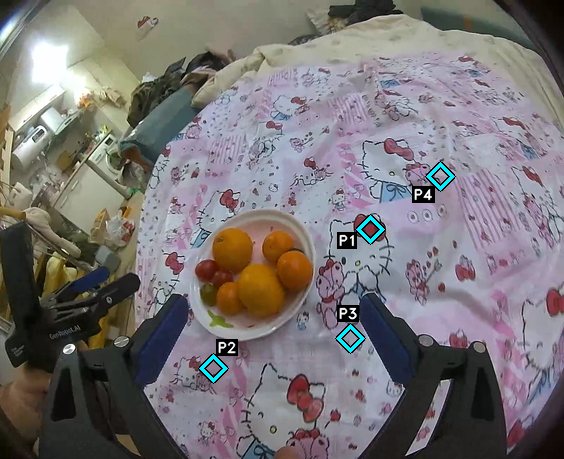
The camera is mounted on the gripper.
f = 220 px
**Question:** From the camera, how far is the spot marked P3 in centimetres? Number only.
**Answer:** 20.1

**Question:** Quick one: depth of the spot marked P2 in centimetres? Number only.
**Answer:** 25.0

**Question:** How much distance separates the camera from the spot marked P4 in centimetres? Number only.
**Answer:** 22.0

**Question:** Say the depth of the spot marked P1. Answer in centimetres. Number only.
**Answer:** 24.6

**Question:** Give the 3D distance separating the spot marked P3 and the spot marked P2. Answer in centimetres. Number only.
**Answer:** 18.6

